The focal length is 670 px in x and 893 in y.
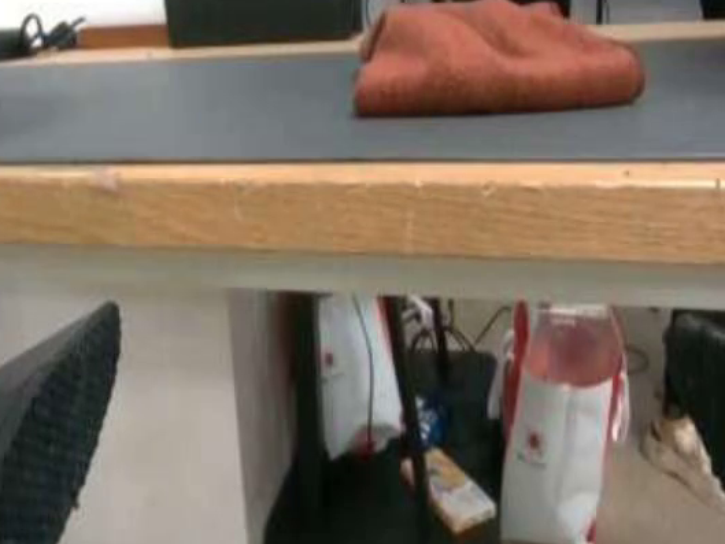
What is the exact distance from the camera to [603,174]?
23.8 cm

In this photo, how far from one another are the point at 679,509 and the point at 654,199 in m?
1.28

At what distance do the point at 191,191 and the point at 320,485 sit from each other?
1.01 m

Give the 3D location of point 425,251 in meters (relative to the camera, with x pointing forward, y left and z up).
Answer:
(0.248, -0.023, 0.005)

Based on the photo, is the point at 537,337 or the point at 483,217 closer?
the point at 483,217

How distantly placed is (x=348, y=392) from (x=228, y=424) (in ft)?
0.78

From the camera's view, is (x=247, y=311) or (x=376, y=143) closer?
(x=376, y=143)

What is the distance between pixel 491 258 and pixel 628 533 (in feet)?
3.94

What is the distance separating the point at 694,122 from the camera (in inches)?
11.64

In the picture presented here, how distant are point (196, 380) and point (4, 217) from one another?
2.701 feet

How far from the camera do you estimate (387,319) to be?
120.9 cm

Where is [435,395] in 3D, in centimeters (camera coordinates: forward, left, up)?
(149.9, -16.0, -20.8)

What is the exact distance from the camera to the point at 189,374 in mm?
1060

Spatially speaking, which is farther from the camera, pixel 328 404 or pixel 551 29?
pixel 328 404

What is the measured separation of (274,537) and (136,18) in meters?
0.70

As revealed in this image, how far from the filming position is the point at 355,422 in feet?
4.05

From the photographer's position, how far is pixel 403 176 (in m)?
0.25

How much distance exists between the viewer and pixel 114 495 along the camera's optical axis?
1157mm

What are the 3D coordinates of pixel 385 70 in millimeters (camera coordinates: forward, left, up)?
(333, -11, 74)

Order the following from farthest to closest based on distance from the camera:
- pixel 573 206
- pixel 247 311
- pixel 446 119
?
1. pixel 247 311
2. pixel 446 119
3. pixel 573 206

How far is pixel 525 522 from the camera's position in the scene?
1279 mm

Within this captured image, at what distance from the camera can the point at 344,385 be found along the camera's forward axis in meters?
1.21

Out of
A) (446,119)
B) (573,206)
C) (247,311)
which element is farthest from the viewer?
(247,311)
